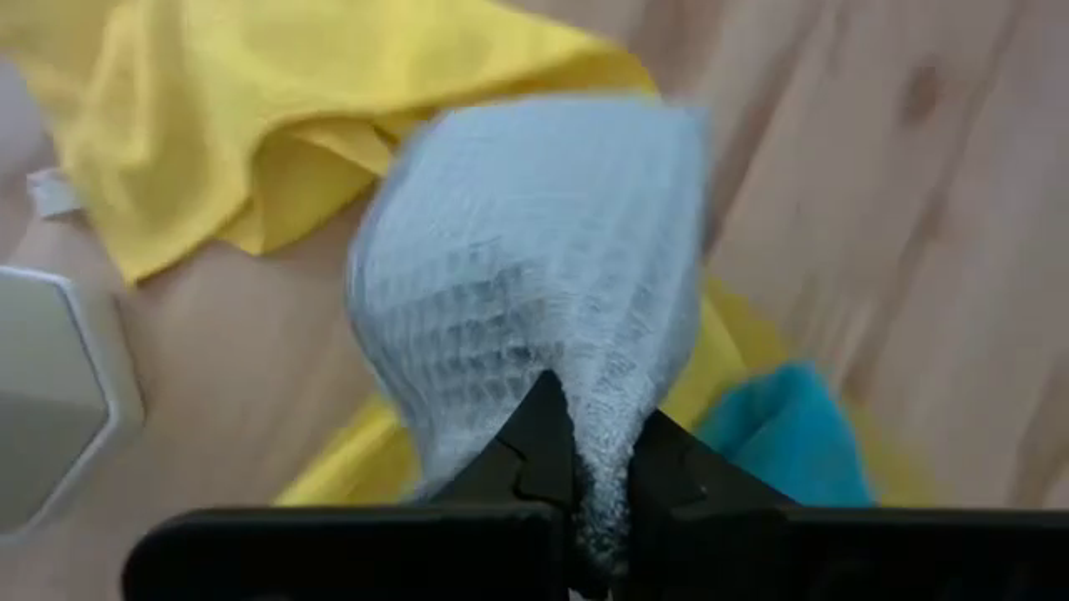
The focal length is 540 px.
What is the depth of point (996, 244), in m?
0.26
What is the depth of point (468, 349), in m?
0.11
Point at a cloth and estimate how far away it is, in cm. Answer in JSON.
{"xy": [236, 106], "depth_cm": 23.9}
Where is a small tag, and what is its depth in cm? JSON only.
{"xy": [54, 197], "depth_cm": 26.3}
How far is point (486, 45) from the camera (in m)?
0.23
